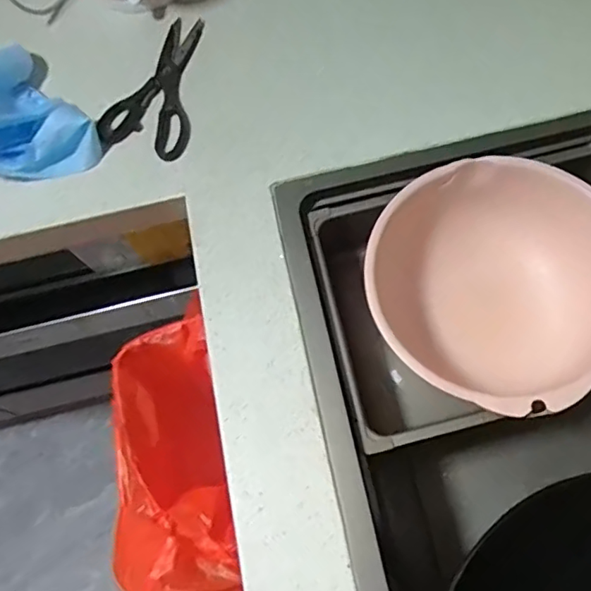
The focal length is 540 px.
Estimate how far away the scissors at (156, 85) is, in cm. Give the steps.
Edges: (179, 17), (161, 159)
True size across the line of sight ≈ 18.0 cm
Size in pixels = sqrt((179 - 161)^2 + (159 - 17)^2) = 143 px
Distance from the camera = focal length * true size / size in pixels = 540 * 18.0 / 143 = 68.0 cm
